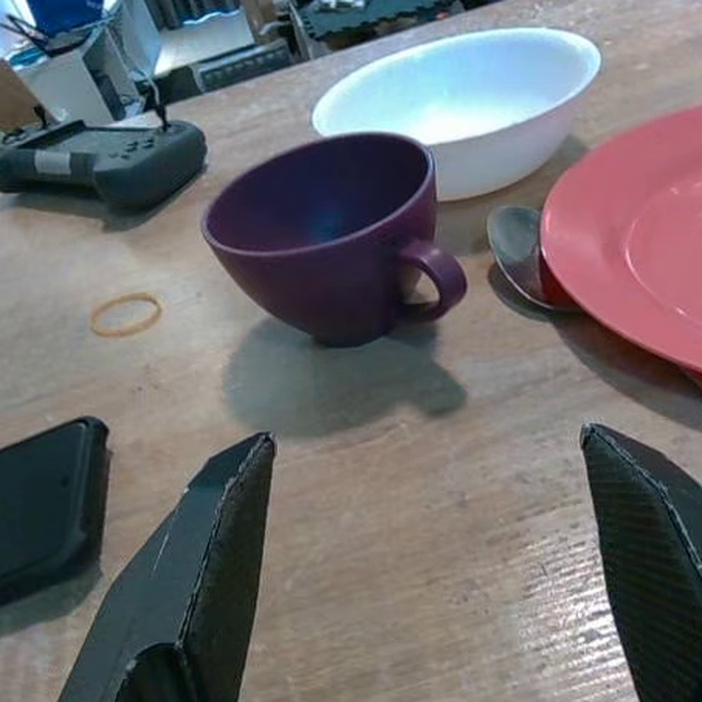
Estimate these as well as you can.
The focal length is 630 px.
Operator: if the fingers only open to 6 inches, is the purple cup too wide for them? Answer yes or no.
Robot: No
Operator: The red plate located at (682,228) is fixed in place; which horizontal direction should the purple cup be shifted to reach it?
Robot: Right
